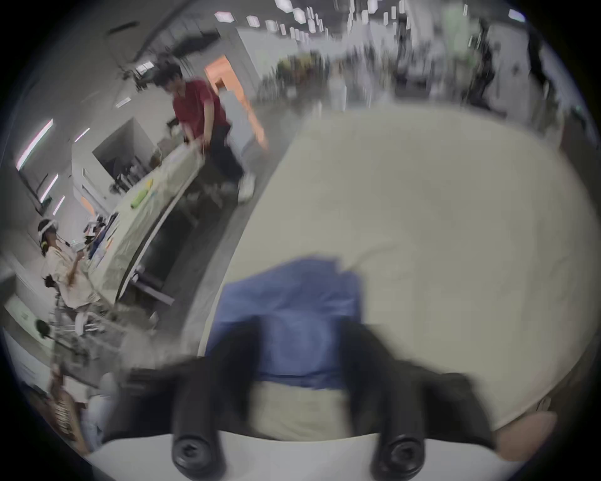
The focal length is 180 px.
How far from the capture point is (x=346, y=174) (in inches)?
17.25

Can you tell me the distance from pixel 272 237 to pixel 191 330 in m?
0.942

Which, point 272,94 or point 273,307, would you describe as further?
point 272,94

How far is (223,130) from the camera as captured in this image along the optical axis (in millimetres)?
1187

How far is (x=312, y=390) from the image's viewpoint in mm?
181

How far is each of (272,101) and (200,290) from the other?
6192mm

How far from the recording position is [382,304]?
0.236 metres

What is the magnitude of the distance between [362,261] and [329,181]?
0.244 meters

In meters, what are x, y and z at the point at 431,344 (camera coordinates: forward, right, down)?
(0.175, 0.182, 0.144)

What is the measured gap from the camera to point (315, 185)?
448 mm

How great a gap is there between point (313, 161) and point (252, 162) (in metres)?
1.579

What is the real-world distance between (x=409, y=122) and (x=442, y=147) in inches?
9.86

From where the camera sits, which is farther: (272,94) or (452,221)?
(272,94)

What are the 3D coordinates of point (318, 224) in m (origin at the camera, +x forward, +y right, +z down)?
(0.367, 0.037, -0.036)

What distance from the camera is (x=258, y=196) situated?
1388 millimetres

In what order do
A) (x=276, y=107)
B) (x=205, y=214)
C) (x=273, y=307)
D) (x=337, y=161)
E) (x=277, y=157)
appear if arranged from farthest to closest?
(x=276, y=107)
(x=277, y=157)
(x=205, y=214)
(x=337, y=161)
(x=273, y=307)

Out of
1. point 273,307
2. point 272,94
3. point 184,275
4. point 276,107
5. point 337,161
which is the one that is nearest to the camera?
point 273,307

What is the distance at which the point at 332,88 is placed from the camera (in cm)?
387.7

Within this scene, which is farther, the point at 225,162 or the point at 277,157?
the point at 277,157

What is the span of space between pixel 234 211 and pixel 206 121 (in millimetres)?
751

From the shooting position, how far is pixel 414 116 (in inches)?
22.77

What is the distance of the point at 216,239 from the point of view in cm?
124.2

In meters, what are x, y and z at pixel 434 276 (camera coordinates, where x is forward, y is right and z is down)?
(0.229, 0.215, 0.057)
